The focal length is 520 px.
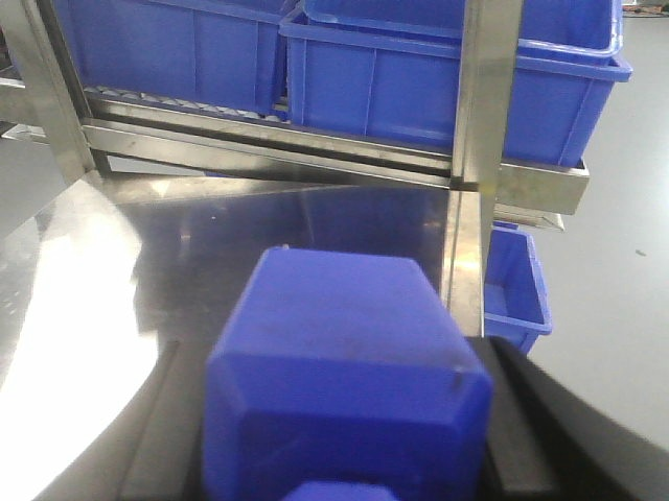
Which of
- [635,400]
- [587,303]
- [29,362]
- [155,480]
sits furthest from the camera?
[587,303]

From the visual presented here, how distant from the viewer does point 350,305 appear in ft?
0.314

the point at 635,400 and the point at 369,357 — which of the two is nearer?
the point at 369,357

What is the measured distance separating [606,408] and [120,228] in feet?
3.987

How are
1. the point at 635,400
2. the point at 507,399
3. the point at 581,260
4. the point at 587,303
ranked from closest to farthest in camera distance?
the point at 507,399
the point at 635,400
the point at 587,303
the point at 581,260

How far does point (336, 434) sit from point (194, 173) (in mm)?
757

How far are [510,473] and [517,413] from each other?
0.016m

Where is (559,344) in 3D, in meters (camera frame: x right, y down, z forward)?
(0.636, 0.310, 1.455)

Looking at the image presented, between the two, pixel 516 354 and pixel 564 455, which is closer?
pixel 564 455

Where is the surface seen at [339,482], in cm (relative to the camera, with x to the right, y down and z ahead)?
(0.1, 3.5, 7.4)

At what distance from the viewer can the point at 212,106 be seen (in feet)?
2.717

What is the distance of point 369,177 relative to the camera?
2.408 ft

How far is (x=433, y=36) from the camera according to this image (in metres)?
0.673

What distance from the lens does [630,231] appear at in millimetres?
1876

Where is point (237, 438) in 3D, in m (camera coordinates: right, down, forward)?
(-0.013, 0.028, 0.070)

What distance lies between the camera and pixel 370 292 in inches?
4.00

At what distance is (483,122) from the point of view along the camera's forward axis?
0.668 m

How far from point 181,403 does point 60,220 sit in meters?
0.669

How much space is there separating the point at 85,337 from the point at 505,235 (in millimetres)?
1046

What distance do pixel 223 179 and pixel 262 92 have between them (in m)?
0.175

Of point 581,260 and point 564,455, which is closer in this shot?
point 564,455

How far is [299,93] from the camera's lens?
2.501 feet

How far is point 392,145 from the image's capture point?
0.747 m
